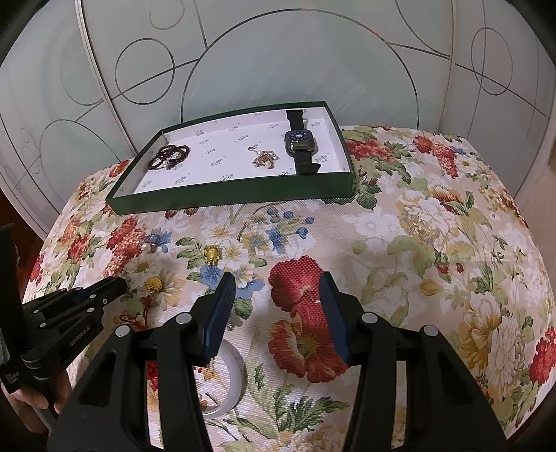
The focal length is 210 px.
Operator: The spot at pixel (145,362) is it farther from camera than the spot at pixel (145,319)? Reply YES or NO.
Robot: NO.
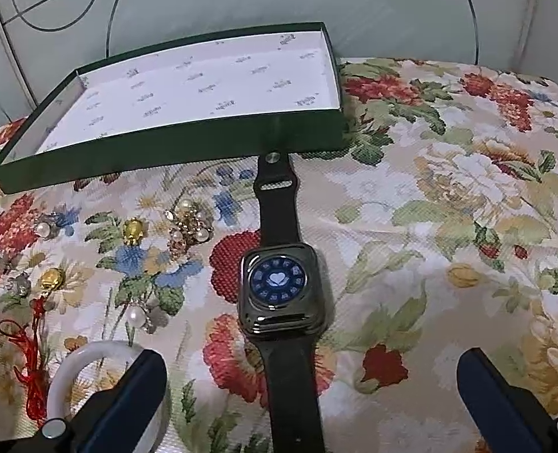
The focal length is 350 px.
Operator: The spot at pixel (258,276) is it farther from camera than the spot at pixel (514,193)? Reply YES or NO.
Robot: NO.
